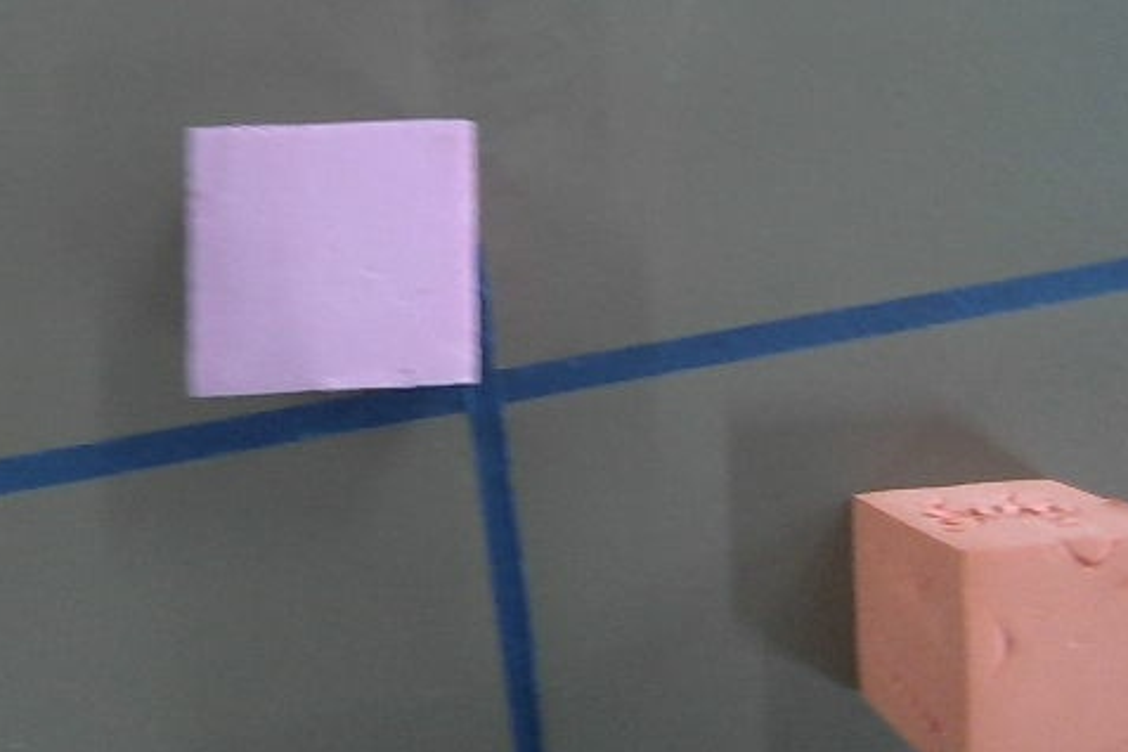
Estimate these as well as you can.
**Question:** How wide is the pink block at 332,235, so I know how far to open the claw? Measure in mm.
**Answer:** 63 millimeters.

